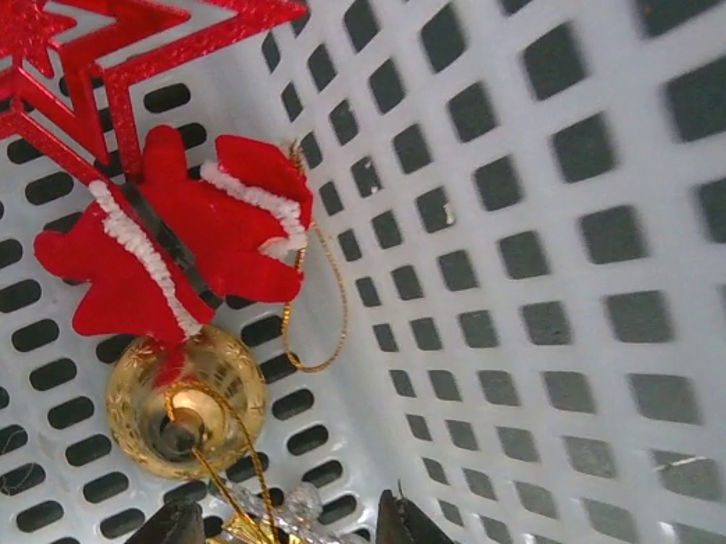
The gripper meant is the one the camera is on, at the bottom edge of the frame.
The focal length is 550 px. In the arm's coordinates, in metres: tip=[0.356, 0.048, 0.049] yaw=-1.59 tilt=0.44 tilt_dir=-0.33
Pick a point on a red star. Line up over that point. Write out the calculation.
Red star: pixel (84, 49)
Going straight down, the gripper lands at: (274, 470)
Error right in the picture ≈ -0.037 m
Error up in the picture ≈ 0.084 m
Picture right, in the arm's axes = (cos(yaw), sin(yaw)) = (cos(-1.59), sin(-1.59)) = (-0.019, -1.000)
Picture up, in the arm's axes = (-sin(yaw), cos(yaw)) = (1.000, -0.019)
Move = error right × picture right + error up × picture up = -0.037 × (-0.019, -1.000) + 0.084 × (1.000, -0.019) = (0.085, 0.035) m
Target = tip + move = (0.356, 0.048) + (0.085, 0.035) = (0.441, 0.083) m
Length of the move = √(0.085² + 0.035²) = 0.092 m
Lined up before moving (within 0.02 m)? 0.092 ≥ 0.02, so no
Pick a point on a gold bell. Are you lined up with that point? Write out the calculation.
Gold bell: pixel (210, 358)
Going straight down, the gripper lands at: (274, 470)
Error right in the picture ≈ -0.015 m
Error up in the picture ≈ 0.029 m
Picture right, in the arm's axes = (cos(yaw), sin(yaw)) = (cos(-1.59), sin(-1.59)) = (-0.019, -1.000)
Picture up, in the arm's axes = (-sin(yaw), cos(yaw)) = (1.000, -0.019)
Move = error right × picture right + error up × picture up = -0.015 × (-0.019, -1.000) + 0.029 × (1.000, -0.019) = (0.029, 0.014) m
Target = tip + move = (0.356, 0.048) + (0.029, 0.014) = (0.385, 0.062) m
Length of the move = √(0.029² + 0.014²) = 0.032 m
Lined up (within 0.02 m)? 0.032 ≥ 0.02, so no
